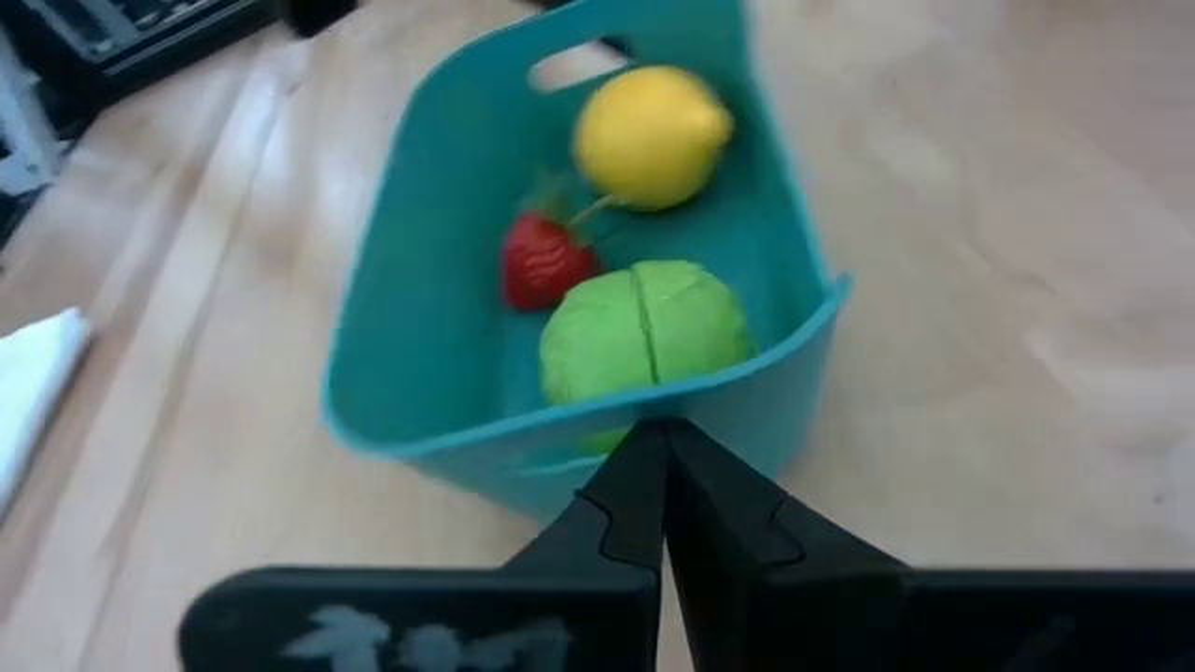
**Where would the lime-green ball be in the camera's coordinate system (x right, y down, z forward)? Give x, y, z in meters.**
(0.010, -0.002, 0.132)

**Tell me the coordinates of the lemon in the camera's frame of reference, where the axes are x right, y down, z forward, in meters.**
(0.016, -0.062, 0.175)

